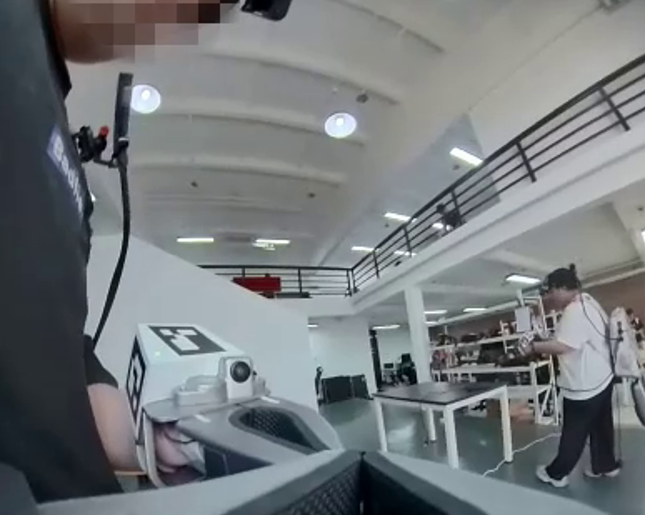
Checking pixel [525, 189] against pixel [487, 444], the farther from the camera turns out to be pixel [525, 189].
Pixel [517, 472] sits 3.3 ft from the camera.
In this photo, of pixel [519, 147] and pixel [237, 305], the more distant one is pixel [237, 305].
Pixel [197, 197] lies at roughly 20.1 ft from the camera.
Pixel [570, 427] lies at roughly 2.8 ft from the camera.
